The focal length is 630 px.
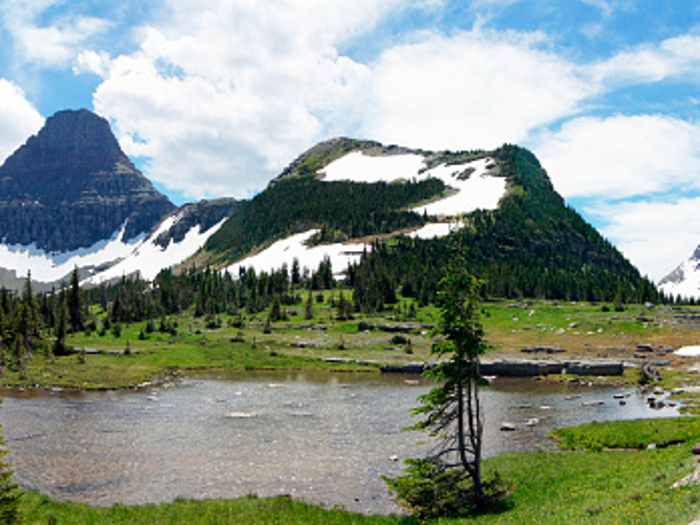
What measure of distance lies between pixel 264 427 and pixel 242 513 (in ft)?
79.3

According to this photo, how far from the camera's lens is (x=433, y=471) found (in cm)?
2781

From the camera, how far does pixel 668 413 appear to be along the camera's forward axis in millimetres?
58556

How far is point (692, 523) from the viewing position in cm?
1838

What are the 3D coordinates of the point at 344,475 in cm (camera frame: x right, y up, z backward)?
(-50, -1239, -3725)

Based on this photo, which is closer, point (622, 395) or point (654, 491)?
point (654, 491)

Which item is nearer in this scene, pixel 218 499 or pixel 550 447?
pixel 218 499

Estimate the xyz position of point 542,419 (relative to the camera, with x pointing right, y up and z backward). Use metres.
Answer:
(15.81, -13.46, -58.20)

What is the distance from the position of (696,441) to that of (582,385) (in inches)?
1926

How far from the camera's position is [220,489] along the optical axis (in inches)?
1324

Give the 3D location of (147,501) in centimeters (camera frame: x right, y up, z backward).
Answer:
(-1028, -1220, -3074)

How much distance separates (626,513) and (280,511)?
13.7 m

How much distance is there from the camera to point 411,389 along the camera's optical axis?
260ft

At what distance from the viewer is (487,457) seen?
4200 centimetres

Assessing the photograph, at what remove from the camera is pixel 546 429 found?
175ft

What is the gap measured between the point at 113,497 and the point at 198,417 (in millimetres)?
23933

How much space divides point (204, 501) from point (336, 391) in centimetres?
4635

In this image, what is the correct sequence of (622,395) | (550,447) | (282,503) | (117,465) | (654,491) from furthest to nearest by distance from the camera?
(622,395) → (550,447) → (117,465) → (282,503) → (654,491)

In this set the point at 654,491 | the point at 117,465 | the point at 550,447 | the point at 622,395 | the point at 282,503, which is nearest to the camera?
the point at 654,491

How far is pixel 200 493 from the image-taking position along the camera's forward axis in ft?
107

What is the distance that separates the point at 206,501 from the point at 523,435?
28372 millimetres

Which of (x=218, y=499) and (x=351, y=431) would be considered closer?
(x=218, y=499)

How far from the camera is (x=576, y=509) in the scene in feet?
81.2
